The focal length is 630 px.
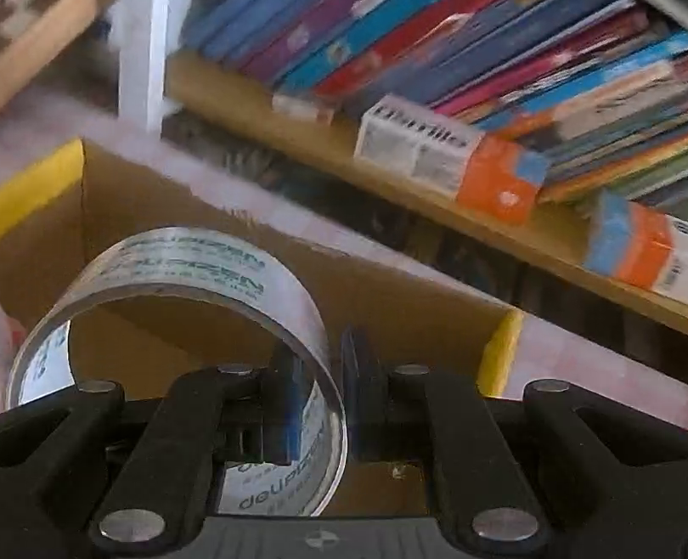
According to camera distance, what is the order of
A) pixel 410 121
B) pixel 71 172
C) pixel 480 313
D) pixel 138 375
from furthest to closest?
pixel 410 121 → pixel 138 375 → pixel 71 172 → pixel 480 313

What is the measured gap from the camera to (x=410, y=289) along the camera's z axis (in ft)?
0.911

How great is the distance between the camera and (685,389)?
418mm

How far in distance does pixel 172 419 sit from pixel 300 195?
0.504 m

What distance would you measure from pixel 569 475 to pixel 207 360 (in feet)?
1.009

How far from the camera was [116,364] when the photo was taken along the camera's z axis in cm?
34.8

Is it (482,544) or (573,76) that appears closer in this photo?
(482,544)

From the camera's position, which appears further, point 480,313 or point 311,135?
point 311,135

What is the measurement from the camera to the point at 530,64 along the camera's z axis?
446 mm

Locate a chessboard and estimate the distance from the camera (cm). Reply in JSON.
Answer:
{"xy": [0, 50], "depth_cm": 44.3}

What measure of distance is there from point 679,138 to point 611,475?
430 millimetres

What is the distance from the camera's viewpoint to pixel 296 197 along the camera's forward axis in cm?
57.6

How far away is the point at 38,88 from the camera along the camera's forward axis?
1.845 ft

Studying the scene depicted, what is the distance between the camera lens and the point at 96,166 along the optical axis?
0.308 m

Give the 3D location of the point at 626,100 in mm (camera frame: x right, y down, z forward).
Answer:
(214, -128, 428)

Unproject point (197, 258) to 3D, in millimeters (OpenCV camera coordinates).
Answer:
(-28, -4, 121)

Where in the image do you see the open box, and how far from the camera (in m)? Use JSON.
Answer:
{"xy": [25, 211], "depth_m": 0.281}

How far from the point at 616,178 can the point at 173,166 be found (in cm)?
35.8

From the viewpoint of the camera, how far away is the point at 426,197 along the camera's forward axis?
473 millimetres
